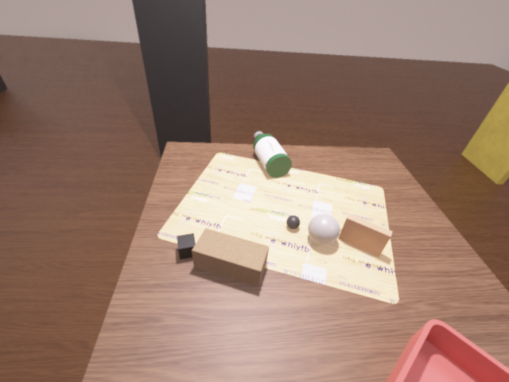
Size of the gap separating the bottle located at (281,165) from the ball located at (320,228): 0.18 meters
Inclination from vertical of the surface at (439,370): 90°
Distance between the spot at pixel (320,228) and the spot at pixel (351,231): 0.07 meters
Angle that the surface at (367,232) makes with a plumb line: 0°
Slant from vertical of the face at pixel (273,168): 0°
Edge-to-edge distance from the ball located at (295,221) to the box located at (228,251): 0.09 meters
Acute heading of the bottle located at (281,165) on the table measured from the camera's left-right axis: 71°
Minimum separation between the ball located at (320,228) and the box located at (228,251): 0.10 meters
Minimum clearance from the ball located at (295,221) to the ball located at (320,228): 0.02 meters
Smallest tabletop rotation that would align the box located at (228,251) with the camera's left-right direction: 17°
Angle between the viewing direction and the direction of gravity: 50°
